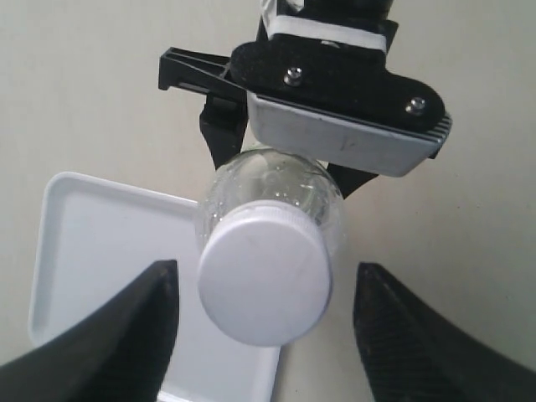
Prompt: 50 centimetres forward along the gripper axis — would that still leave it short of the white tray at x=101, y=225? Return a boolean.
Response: false

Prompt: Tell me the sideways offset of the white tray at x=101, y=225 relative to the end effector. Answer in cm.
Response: 16.1 centimetres left

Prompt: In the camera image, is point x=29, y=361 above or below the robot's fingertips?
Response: below

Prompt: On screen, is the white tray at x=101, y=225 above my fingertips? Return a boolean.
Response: true

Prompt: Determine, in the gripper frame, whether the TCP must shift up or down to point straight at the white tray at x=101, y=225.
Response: down

